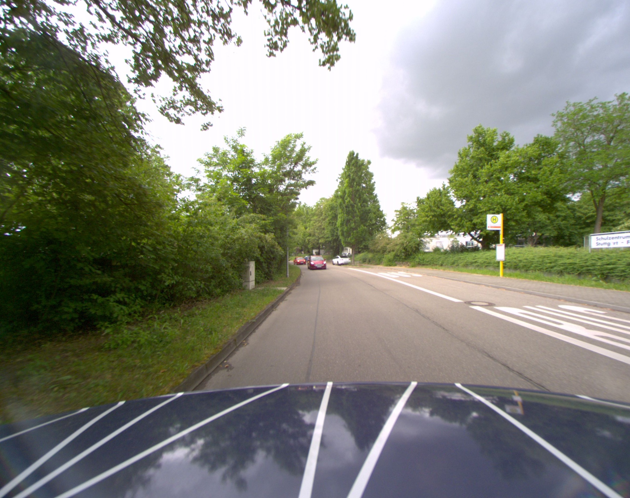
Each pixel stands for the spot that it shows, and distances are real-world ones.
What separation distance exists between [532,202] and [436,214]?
609 centimetres

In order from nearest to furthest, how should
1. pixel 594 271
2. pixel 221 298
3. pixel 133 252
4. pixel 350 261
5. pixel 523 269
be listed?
pixel 133 252, pixel 221 298, pixel 594 271, pixel 523 269, pixel 350 261

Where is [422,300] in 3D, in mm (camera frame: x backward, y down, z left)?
(-8706, 1852, -3898)

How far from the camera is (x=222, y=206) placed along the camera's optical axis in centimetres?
1020

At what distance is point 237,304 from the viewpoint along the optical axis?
6451 millimetres

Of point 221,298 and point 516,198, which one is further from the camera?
point 516,198

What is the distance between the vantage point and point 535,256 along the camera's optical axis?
12.4m

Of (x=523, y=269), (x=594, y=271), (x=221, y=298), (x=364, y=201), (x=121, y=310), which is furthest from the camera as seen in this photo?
(x=364, y=201)

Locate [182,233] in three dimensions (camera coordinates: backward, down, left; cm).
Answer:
(-631, -37, 320)

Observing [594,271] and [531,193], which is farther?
[531,193]

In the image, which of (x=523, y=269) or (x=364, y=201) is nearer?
(x=523, y=269)

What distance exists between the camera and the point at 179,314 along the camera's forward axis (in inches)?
234

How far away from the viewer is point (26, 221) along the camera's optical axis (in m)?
4.87

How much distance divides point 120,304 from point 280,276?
37.8ft

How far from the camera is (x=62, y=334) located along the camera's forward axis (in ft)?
14.3

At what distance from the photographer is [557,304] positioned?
6970mm

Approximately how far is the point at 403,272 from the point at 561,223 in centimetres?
6000

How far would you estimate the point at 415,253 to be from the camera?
2451 centimetres

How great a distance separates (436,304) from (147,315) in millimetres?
7852

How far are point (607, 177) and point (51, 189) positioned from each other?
25.8 m

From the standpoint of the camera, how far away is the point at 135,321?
525 centimetres

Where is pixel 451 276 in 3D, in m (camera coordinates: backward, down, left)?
(-15.33, 1.76, -8.78)

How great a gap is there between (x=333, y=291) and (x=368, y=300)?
7.97 ft
